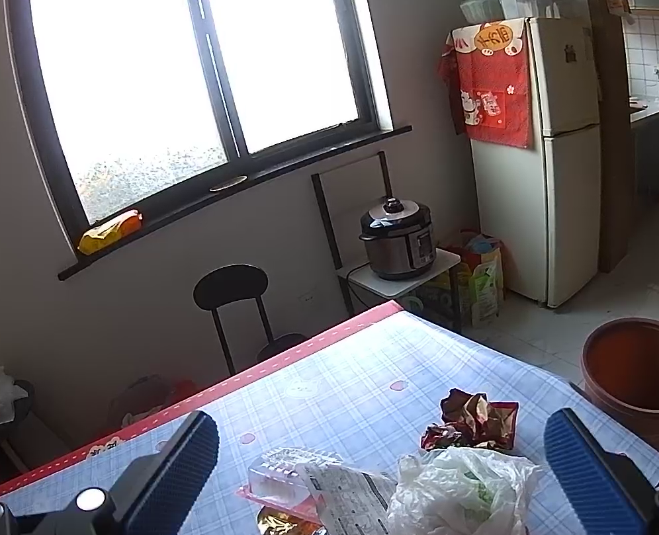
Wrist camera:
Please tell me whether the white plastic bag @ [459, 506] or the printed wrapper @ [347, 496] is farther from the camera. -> I think the printed wrapper.
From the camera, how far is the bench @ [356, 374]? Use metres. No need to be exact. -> Somewhere near 0.72 m.
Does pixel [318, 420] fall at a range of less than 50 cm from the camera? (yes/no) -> no
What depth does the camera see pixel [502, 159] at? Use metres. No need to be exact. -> Estimated at 1.72 m.
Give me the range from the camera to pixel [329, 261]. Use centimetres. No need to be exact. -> Approximately 182 cm.
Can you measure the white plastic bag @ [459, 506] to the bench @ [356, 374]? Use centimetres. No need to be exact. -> They're about 40 cm apart.
